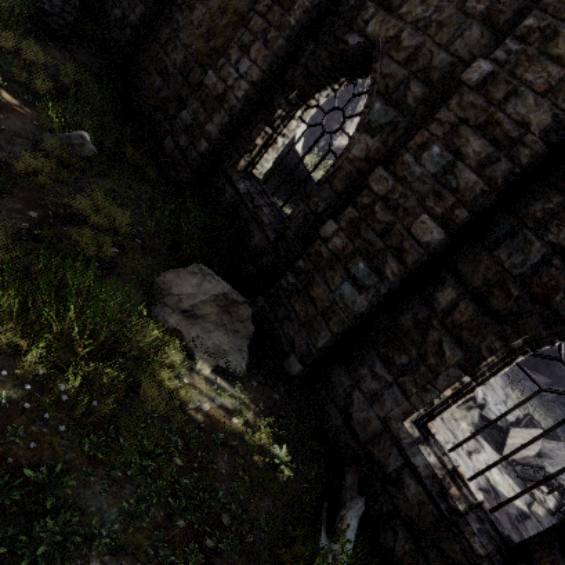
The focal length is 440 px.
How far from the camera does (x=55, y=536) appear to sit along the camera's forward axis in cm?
318

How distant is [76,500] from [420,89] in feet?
20.5

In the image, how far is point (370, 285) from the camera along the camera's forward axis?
5827 millimetres

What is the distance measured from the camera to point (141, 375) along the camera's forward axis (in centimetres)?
477

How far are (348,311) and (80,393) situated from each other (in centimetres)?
336

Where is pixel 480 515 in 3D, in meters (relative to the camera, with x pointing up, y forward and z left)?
(-2.65, 5.25, -2.24)

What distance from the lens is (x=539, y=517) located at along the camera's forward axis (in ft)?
30.1

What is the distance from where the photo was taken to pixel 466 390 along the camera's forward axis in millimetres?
5519

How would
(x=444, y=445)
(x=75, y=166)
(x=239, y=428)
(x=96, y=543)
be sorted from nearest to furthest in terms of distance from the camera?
(x=96, y=543), (x=239, y=428), (x=444, y=445), (x=75, y=166)

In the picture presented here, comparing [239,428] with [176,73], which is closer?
[239,428]

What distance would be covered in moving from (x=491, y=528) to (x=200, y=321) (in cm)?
417

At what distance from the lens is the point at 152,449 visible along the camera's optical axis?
4353 mm

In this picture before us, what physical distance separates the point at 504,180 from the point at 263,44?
509cm

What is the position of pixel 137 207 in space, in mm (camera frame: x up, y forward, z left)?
(1277, 7376, 2479)

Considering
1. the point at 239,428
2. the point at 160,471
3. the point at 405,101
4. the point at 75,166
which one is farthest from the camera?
the point at 75,166

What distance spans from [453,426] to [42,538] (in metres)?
8.40

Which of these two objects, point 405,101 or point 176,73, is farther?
point 176,73

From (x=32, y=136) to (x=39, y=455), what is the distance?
6358mm

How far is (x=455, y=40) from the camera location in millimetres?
5864

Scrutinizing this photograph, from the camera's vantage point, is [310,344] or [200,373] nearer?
[200,373]

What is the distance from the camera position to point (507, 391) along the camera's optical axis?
1384 centimetres

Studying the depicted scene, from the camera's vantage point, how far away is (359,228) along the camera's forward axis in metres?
6.04

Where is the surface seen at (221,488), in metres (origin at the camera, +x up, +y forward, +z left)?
(-2.11, 4.62, 0.64)
